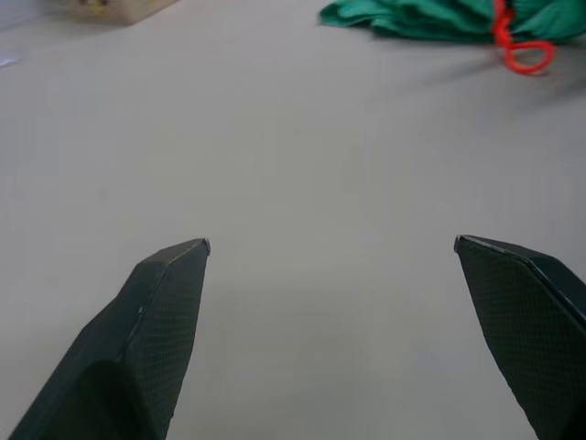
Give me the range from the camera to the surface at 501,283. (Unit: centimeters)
7.9
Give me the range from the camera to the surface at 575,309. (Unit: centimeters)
6.0
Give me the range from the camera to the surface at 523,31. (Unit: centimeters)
34.8
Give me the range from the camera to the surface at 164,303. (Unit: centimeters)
6.8
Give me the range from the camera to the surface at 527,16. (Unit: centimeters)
34.4
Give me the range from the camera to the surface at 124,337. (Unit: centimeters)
5.7
